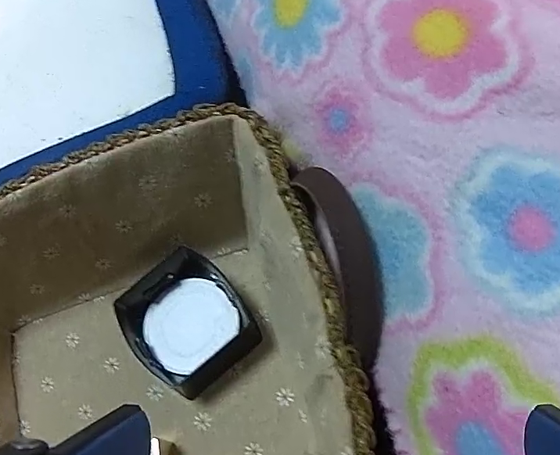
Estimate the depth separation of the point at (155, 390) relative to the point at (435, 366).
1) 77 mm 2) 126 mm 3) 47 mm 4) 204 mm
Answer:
2) 126 mm
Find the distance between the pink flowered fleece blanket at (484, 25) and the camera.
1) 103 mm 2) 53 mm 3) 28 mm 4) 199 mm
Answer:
4) 199 mm
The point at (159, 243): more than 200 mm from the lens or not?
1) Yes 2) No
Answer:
1) Yes
